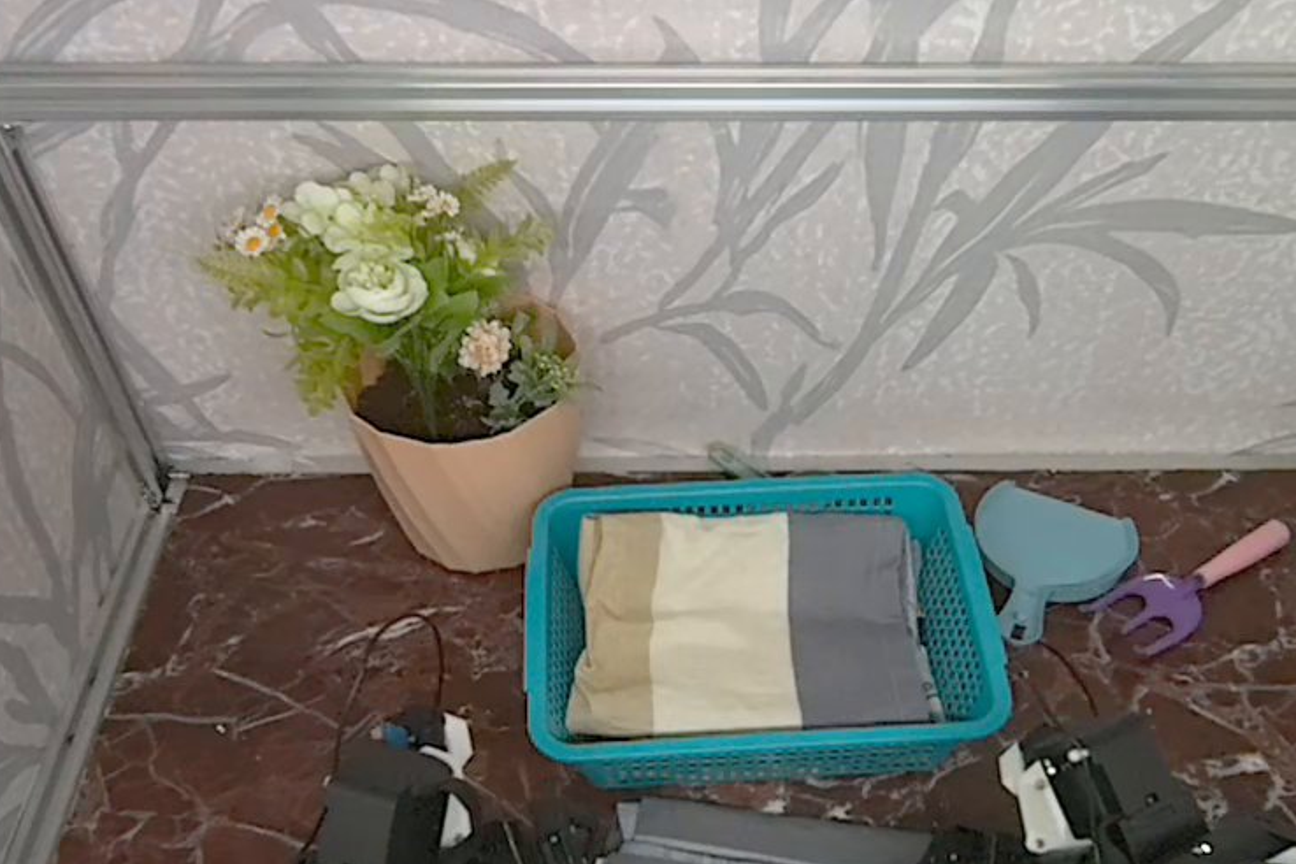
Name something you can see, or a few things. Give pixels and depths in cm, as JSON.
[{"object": "pink handled brush", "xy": [1268, 538], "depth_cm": 116.6}]
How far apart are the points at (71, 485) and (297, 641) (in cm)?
25.7
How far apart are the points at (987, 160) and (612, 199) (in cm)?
30.6
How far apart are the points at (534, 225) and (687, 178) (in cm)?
13.6
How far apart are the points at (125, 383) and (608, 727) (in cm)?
58.4
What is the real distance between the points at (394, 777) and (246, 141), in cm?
58.6
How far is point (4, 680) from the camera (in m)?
1.043
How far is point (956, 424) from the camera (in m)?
1.244
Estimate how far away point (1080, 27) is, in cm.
95.4
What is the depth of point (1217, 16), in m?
0.950
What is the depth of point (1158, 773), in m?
0.719
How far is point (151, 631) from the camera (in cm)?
112.4
